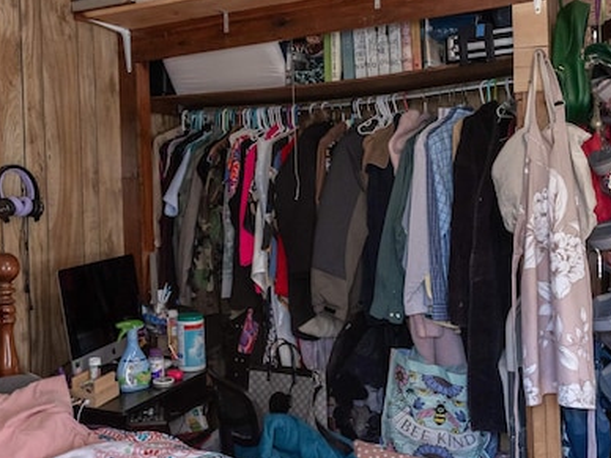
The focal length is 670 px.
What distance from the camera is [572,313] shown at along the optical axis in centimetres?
212

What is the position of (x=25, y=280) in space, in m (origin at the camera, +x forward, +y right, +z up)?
(2.54, -1.10, -0.21)

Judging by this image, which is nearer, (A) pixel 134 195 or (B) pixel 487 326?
(B) pixel 487 326

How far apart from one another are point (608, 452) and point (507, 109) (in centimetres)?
122

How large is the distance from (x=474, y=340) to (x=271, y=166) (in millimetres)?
1104

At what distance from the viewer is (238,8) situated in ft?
8.73

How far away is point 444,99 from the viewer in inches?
115

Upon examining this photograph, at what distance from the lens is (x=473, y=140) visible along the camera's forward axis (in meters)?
2.44

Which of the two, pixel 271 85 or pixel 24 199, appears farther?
pixel 271 85

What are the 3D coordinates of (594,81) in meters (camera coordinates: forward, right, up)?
(2.67, 1.10, 0.57)

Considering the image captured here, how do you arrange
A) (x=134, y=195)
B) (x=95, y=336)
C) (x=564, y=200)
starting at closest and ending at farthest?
(x=564, y=200) < (x=95, y=336) < (x=134, y=195)

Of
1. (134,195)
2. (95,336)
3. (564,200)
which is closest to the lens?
(564,200)

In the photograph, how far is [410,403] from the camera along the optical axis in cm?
273

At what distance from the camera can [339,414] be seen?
298cm

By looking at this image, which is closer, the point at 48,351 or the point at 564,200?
the point at 564,200

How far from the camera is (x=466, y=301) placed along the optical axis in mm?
2381

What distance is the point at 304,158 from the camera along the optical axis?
2.78 m

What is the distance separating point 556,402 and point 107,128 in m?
2.10

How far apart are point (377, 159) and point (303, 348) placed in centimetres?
91

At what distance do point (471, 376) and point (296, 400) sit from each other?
102cm

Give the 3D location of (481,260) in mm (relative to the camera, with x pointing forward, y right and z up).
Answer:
(2341, 586, -103)

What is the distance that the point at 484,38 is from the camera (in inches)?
96.9

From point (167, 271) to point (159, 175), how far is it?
0.46m
